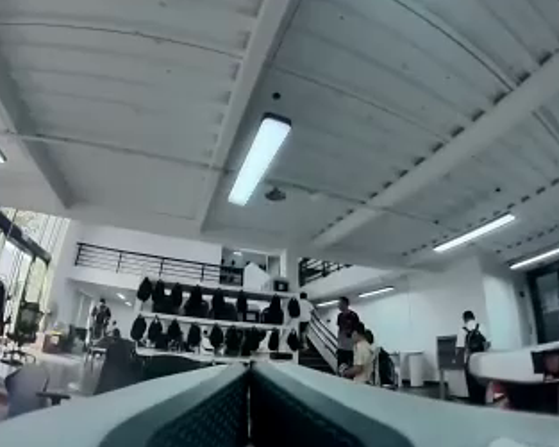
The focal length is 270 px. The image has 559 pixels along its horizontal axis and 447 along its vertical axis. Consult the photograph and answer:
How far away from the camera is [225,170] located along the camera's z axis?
2618 mm

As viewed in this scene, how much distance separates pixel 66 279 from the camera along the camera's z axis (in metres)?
5.000

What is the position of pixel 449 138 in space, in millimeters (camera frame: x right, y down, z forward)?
(1625, -808, 2335)

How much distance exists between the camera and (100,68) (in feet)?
5.210

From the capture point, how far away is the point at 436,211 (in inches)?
141.27

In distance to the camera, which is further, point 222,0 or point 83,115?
point 83,115

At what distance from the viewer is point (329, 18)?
142.1cm

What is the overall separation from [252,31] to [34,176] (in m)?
3.345

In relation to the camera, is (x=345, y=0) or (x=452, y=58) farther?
(x=452, y=58)

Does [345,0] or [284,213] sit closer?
[345,0]

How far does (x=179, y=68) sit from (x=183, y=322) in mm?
2585

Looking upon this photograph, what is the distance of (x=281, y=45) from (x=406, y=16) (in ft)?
2.653

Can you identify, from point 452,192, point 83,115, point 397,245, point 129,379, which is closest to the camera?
point 129,379

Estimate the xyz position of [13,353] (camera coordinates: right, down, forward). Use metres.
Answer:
(-4.817, 2.384, 3.280)

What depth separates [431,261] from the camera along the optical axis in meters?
5.268

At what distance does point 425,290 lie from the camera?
5412 millimetres

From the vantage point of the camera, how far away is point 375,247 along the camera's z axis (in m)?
4.802

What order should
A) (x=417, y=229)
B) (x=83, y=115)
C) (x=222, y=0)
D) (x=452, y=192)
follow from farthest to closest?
(x=417, y=229), (x=452, y=192), (x=83, y=115), (x=222, y=0)

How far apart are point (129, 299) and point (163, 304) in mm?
3070

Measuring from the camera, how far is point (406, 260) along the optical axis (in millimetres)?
5110

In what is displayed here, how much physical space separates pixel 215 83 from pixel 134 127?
917 mm

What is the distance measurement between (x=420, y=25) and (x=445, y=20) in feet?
0.561

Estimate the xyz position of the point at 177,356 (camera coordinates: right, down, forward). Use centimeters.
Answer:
(-67.0, 89.7, 161.2)
